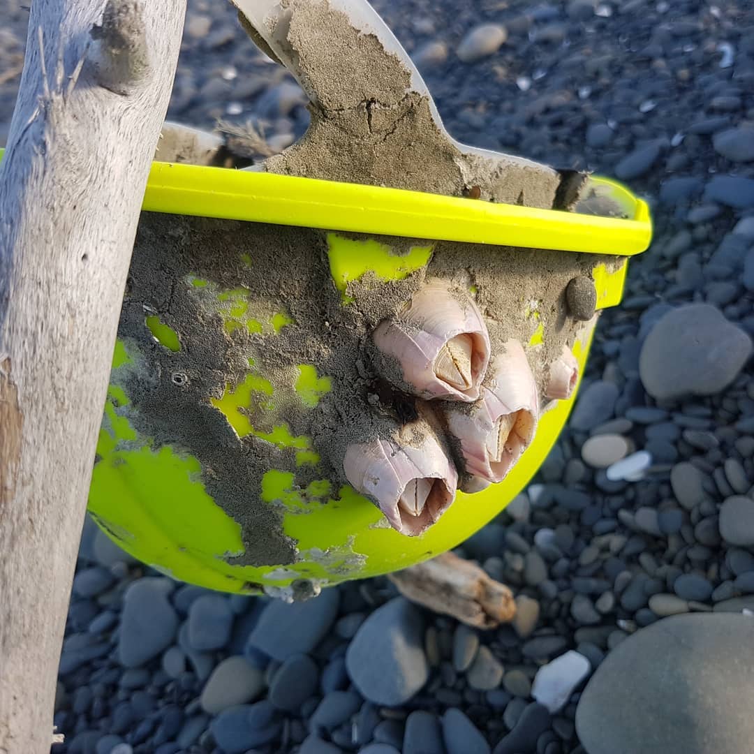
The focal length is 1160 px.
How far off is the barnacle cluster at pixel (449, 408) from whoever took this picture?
From the viewpoint of this photo, the barnacle cluster at pixel (449, 408) is 18.7 inches away.
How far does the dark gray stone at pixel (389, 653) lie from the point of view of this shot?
The estimated depth of the dark gray stone at pixel (389, 653) from the camera is 27.3 inches.
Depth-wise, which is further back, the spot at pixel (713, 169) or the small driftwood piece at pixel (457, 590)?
Seen from the camera, of the spot at pixel (713, 169) and the small driftwood piece at pixel (457, 590) the further one is the spot at pixel (713, 169).
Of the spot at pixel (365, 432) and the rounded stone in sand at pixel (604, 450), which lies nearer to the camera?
Comparing the spot at pixel (365, 432) and the rounded stone in sand at pixel (604, 450), the smaller distance from the camera belongs to the spot at pixel (365, 432).
